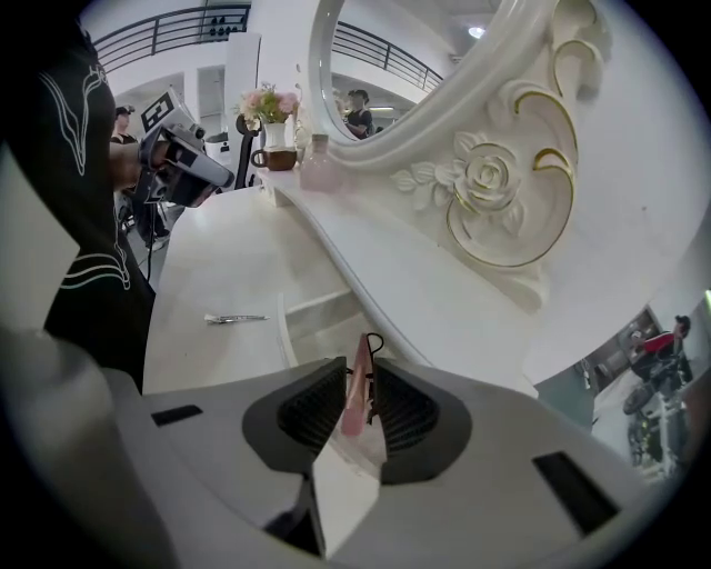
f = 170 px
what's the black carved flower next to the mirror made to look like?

the carved flower is white, not black, and it looks like a rose.

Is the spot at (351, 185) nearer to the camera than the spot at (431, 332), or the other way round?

The spot at (431, 332).

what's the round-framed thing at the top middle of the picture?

it's a mirror with a white frame.

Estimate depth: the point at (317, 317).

Approximately 17 centimetres.

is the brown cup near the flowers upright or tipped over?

upright

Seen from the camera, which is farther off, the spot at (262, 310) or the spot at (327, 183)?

The spot at (327, 183).

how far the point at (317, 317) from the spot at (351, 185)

Approximately 26 centimetres.

